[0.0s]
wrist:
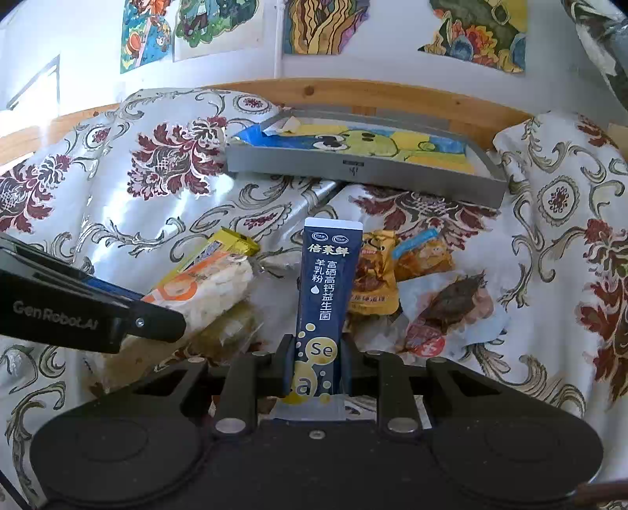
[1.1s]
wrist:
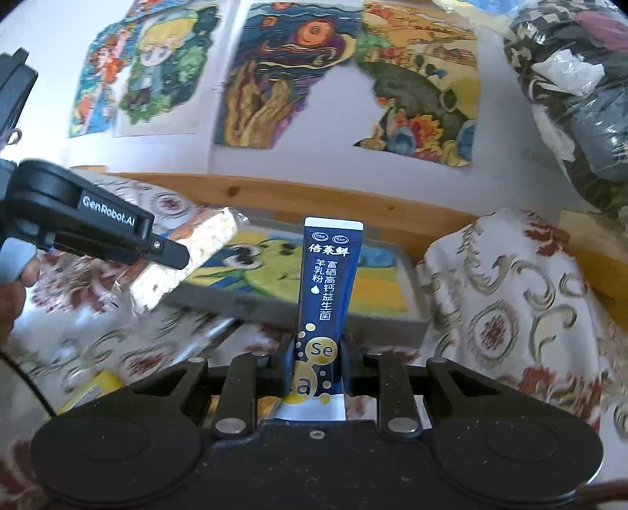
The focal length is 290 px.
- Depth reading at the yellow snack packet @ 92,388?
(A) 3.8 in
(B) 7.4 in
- B
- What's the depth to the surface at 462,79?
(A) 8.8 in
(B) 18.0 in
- B
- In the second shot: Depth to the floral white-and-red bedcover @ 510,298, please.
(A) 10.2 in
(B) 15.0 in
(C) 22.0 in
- A
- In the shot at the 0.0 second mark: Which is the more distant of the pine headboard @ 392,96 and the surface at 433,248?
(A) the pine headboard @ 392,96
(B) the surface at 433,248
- A
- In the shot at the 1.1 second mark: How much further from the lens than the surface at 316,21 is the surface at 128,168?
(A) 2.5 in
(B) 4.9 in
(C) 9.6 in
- B
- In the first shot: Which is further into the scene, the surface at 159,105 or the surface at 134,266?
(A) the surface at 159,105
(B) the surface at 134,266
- A
